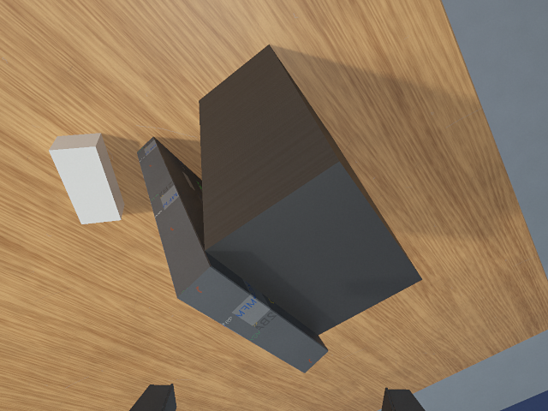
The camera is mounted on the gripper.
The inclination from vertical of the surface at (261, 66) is 0°.
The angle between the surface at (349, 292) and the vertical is 90°.
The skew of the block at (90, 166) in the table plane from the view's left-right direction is 90°.
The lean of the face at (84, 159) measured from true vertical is 90°.
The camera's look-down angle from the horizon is 50°.
